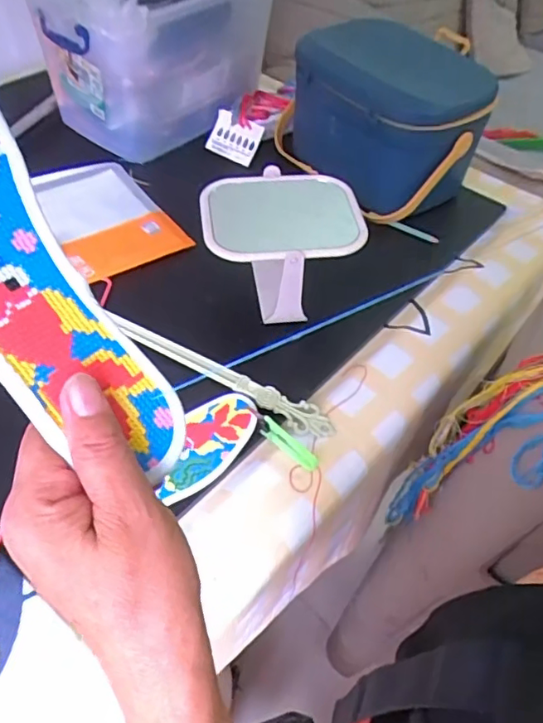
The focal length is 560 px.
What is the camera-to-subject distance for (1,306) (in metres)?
0.218

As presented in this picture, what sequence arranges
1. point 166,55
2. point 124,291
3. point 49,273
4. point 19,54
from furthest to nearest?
1. point 19,54
2. point 166,55
3. point 124,291
4. point 49,273

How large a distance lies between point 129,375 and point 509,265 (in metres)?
0.680

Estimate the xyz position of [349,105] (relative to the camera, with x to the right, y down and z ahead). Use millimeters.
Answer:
(100, -328, 742)

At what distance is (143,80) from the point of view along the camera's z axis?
30.02 inches

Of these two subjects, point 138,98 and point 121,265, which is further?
point 138,98

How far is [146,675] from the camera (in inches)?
7.55

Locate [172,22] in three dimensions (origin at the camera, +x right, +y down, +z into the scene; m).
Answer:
(-0.127, -0.429, 0.734)

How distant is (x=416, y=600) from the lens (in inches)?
28.73

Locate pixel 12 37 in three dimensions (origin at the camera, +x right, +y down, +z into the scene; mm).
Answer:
(-532, -662, 1176)

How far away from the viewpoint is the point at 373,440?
0.569 m

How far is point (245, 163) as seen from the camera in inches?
34.53

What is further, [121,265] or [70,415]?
[121,265]

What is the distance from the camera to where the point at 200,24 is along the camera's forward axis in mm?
764

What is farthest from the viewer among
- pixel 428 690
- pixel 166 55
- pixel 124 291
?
pixel 166 55

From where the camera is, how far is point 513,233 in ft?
2.756

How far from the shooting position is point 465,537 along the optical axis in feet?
2.086

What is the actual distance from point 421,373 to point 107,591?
0.499m

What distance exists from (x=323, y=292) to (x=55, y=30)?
489 millimetres

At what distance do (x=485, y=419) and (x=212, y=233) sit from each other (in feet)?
1.100

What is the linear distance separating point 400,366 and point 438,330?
8.8cm

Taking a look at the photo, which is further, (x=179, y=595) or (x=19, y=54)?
(x=19, y=54)

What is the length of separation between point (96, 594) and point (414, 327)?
0.562m
